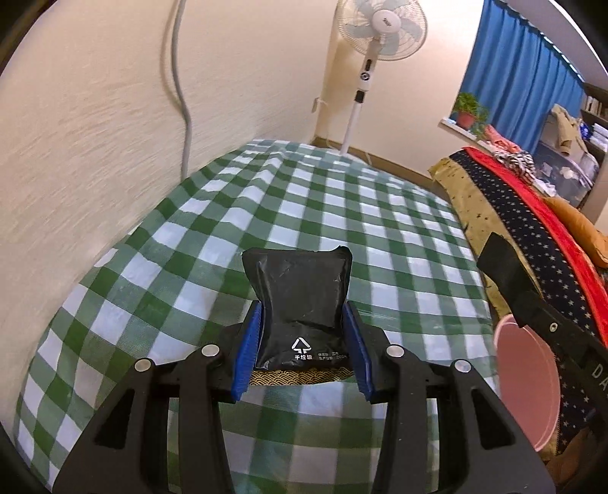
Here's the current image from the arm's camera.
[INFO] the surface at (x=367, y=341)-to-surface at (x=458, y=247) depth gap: 24.8 cm
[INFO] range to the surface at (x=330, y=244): 28.1 cm
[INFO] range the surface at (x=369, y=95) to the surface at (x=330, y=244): 128.7 cm
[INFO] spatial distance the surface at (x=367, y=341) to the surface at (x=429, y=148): 158.2 cm
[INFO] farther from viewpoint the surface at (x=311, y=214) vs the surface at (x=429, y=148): The surface at (x=429, y=148)
